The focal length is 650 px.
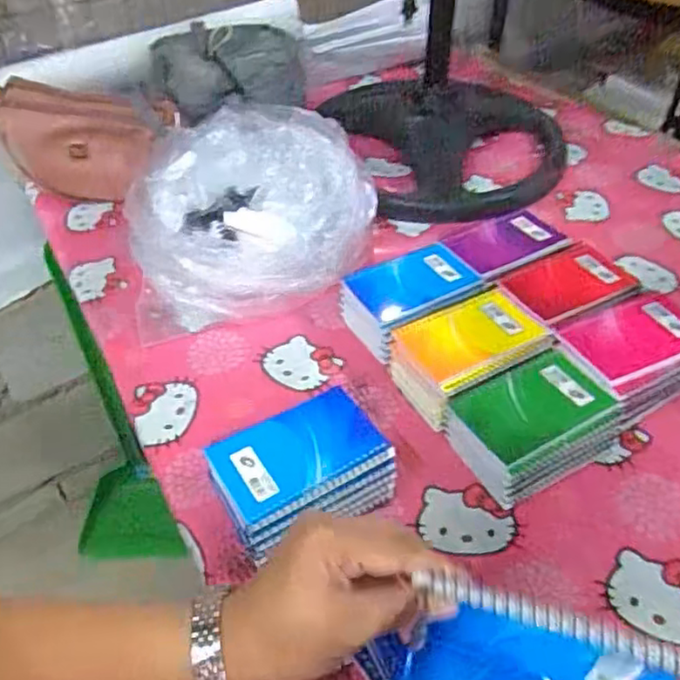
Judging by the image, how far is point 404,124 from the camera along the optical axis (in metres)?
1.02

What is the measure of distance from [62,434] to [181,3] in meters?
0.77

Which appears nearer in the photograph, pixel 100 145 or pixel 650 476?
pixel 650 476

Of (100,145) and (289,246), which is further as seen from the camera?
(100,145)

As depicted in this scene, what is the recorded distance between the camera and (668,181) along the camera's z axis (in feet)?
2.97

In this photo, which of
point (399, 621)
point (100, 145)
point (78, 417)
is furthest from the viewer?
point (78, 417)

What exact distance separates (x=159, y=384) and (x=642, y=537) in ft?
1.53

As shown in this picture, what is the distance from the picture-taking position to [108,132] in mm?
810

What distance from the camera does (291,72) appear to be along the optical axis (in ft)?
2.97

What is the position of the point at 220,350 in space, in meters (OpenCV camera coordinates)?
(-0.129, 0.012, 0.696)

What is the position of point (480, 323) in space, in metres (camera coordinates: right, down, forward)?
(0.139, -0.016, 0.639)

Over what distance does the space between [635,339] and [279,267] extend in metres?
0.36

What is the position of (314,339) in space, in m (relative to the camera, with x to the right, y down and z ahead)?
(-0.028, 0.000, 0.719)

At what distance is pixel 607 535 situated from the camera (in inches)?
21.08

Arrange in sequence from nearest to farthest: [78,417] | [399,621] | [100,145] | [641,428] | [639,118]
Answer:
1. [399,621]
2. [641,428]
3. [100,145]
4. [639,118]
5. [78,417]

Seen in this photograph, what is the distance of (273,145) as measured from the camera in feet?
2.44

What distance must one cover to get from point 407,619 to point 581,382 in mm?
335

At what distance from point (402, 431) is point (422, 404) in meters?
0.03

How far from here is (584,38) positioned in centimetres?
115.6

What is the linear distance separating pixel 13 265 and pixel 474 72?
862mm

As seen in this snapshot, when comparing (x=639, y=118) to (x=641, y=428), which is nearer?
(x=641, y=428)

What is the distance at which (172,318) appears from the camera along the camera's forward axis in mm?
721

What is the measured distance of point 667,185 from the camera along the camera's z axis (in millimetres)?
900
